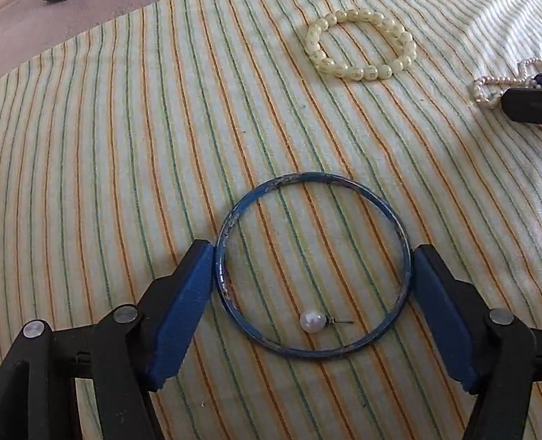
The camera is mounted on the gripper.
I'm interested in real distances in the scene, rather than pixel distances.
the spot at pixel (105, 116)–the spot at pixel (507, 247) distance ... 19.3 centimetres
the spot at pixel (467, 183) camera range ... 12.8 centimetres
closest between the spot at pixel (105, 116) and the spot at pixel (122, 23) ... The spot at pixel (105, 116)
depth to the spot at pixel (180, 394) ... 10.4 centimetres
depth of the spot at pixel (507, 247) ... 11.7 centimetres
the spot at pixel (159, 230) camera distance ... 12.6 centimetres
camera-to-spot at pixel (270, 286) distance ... 11.8 centimetres
